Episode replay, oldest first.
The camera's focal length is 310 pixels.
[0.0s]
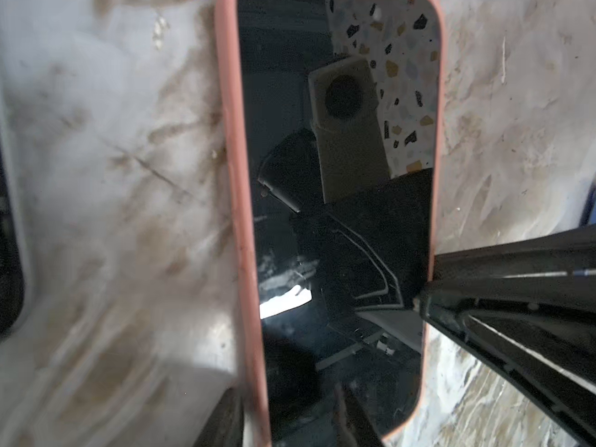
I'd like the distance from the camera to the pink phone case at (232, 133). Around 7.5 cm.
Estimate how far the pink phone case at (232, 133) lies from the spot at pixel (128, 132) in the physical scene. Around 2.3 cm.
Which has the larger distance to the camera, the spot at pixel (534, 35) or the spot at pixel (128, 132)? The spot at pixel (534, 35), I'd say.
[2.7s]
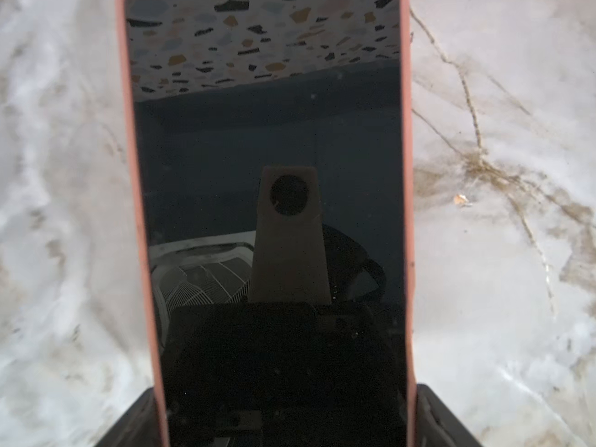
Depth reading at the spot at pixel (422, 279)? It's roughly 12.7 cm from the lens.
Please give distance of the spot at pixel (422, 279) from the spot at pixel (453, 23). roughly 9.8 cm
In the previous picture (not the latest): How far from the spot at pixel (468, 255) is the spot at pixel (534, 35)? Close to 11.1 cm.
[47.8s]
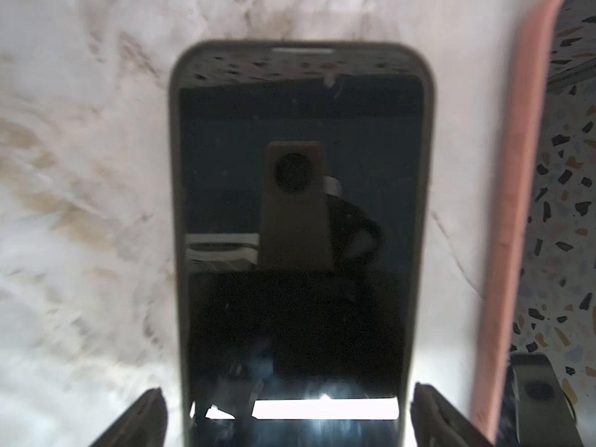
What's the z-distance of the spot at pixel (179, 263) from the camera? 9.8 cm.
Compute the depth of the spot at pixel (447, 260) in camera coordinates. About 10.3 cm from the camera.
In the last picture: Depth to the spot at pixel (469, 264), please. It's about 10.3 cm away.
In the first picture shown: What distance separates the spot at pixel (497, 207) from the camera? Around 15.9 cm.
